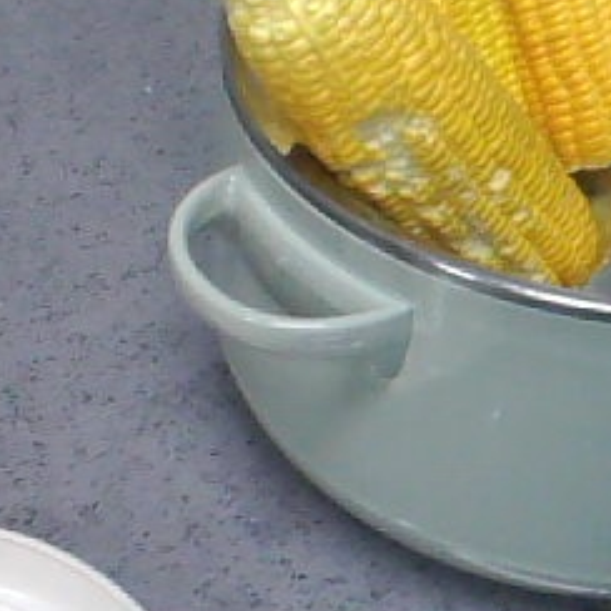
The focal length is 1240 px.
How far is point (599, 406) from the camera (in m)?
0.304
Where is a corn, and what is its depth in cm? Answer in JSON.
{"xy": [371, 76], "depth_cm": 30.3}
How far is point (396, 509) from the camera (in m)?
0.363
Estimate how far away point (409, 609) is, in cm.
39.1
